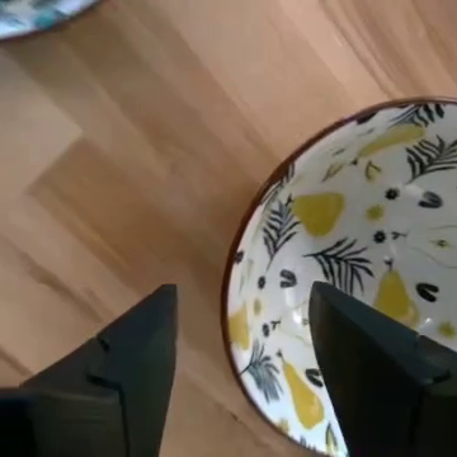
Approach-axis distance from fingertips to the patterned bowl at (x=409, y=230), please. Answer in cm. No need to be exact. ~6 cm.
How far should the hand move laterally to line up with the patterned bowl at (x=409, y=230) in cm? No need to be exact. 7 cm right.
